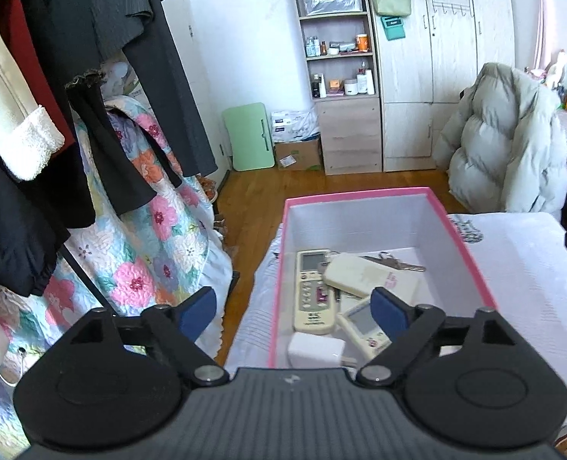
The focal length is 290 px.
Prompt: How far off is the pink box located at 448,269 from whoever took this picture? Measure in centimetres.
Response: 29.2

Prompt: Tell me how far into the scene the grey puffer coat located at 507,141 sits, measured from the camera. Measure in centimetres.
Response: 71.7

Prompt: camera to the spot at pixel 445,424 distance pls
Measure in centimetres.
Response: 4.0

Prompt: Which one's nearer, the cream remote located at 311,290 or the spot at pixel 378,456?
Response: spot at pixel 378,456

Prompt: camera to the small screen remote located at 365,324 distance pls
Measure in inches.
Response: 10.9

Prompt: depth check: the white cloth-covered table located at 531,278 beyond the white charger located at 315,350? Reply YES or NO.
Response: YES

